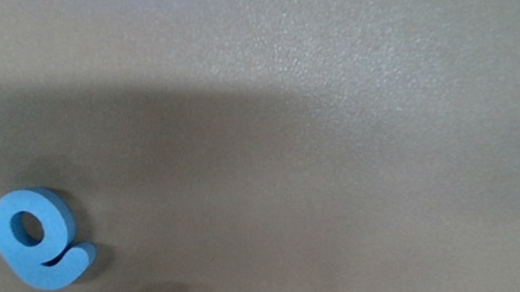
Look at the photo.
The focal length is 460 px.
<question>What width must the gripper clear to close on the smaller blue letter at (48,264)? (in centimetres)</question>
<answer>about 2.5 cm</answer>
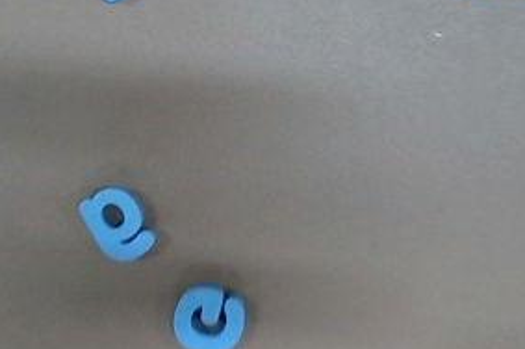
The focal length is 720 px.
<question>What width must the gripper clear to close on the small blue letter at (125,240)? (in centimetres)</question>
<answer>about 2.4 cm</answer>
